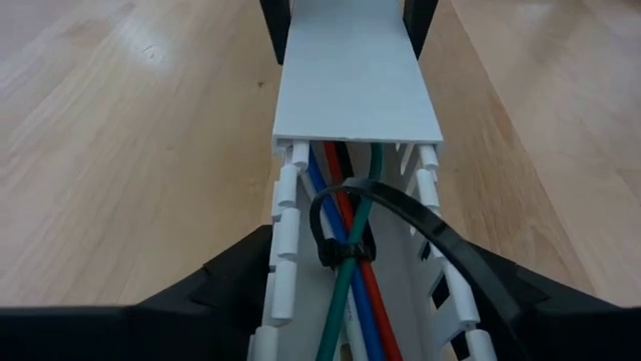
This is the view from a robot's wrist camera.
> To get my fingers lined up with the black ziptie seen at [336, 246], which way and how far do I move sideways? In mm, please. No need to be exact. Return JSON. Use signs: + is right.
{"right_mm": -6}
